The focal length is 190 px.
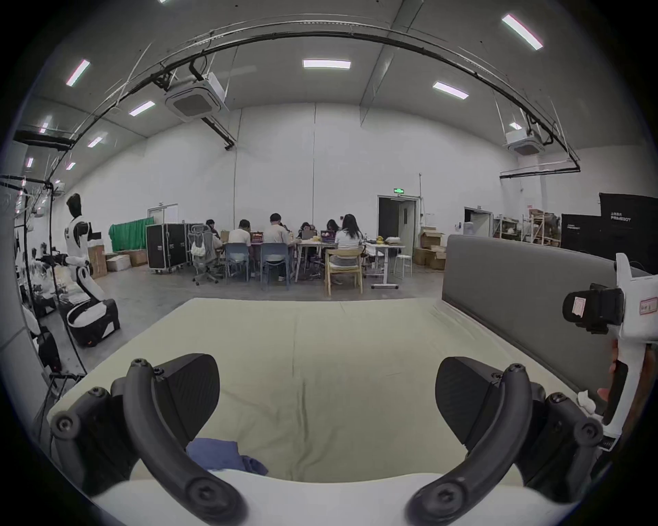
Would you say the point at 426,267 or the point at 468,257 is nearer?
the point at 468,257

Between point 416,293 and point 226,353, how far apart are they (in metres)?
3.006

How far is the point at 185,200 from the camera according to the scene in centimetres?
536.4

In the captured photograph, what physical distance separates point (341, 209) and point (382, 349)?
5.510m

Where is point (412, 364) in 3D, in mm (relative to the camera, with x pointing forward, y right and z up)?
(670, 333, -405)

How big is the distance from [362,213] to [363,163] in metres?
1.633

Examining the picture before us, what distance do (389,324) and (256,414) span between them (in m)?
0.812

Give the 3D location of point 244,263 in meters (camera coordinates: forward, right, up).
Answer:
(3.735, -1.725, 0.004)

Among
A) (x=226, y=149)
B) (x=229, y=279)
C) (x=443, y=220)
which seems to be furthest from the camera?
(x=443, y=220)

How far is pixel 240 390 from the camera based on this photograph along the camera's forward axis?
52.1cm

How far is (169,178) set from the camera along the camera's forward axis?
16.783 feet

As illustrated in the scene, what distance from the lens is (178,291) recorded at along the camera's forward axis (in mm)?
2760

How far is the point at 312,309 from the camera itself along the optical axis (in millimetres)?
1245

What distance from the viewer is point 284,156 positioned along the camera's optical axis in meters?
5.437

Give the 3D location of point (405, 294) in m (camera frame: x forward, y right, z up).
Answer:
(3.021, 1.245, -0.497)

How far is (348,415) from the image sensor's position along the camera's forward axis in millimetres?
454

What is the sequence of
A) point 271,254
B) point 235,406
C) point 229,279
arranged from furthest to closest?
point 229,279
point 271,254
point 235,406

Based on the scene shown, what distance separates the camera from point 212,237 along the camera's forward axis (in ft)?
10.469

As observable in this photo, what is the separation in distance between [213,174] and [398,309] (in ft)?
22.253

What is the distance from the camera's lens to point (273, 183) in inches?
219.22

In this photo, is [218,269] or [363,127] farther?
[363,127]

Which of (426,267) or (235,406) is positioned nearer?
(235,406)

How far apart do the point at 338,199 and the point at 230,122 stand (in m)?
4.778
